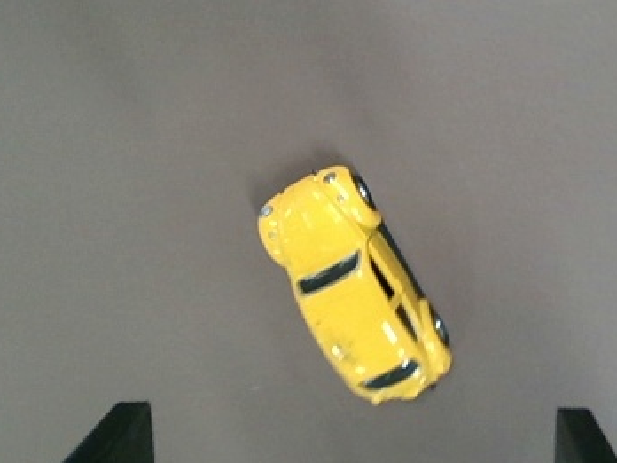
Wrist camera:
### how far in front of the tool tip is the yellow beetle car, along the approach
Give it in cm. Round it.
Roughly 11 centimetres.

